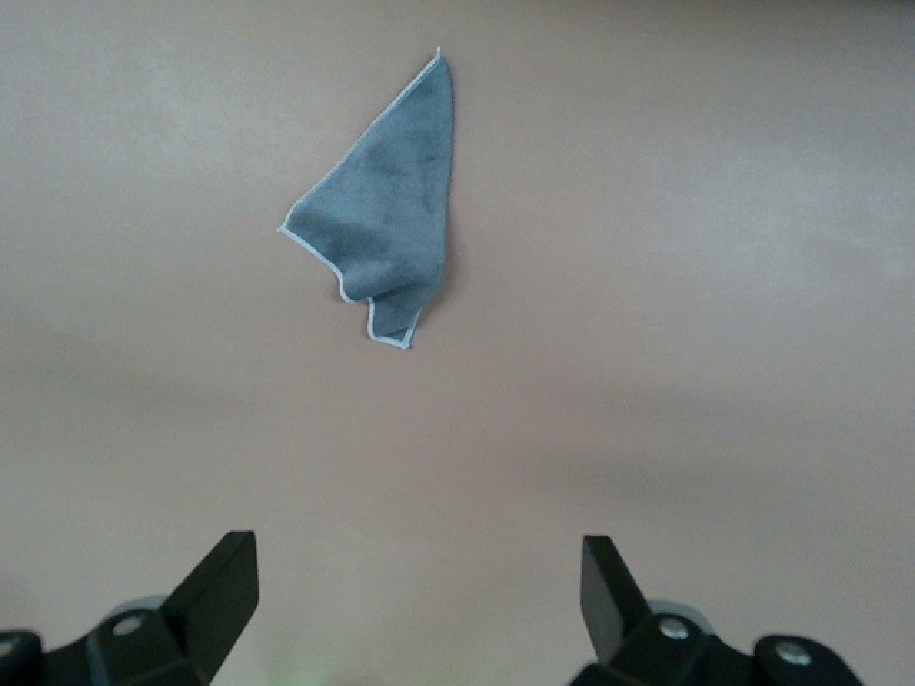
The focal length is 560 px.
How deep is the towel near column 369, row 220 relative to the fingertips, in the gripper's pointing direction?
roughly 390 mm

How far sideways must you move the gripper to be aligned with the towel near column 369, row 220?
left by 74 mm

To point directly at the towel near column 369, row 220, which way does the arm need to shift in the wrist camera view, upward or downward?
up

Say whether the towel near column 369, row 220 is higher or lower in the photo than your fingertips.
higher

